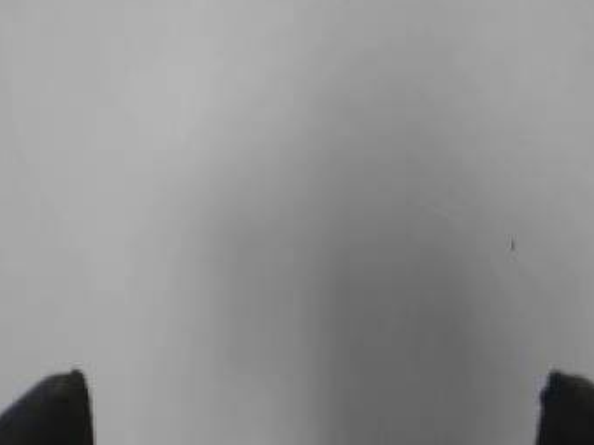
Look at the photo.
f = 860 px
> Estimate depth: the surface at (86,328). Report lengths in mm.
321
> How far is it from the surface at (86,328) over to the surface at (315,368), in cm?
8.6
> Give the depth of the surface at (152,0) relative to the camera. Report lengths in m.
0.309
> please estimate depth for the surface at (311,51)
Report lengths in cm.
31.2
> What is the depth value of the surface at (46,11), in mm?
308
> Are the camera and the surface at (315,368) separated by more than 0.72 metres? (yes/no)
no
